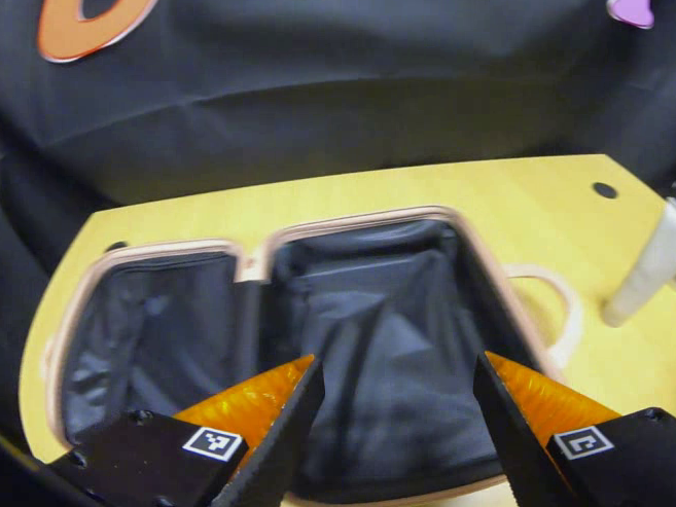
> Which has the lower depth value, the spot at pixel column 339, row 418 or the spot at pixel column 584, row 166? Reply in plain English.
The spot at pixel column 339, row 418 sits closer.
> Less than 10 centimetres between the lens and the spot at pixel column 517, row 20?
No
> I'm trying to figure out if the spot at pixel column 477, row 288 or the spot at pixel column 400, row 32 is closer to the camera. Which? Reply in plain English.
The spot at pixel column 477, row 288.
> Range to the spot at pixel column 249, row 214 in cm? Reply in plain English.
49.1 centimetres.
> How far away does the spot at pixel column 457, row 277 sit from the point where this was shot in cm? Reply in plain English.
Maybe 33.1 centimetres.
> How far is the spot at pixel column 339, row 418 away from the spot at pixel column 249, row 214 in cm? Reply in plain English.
I'd say 35.6 centimetres.
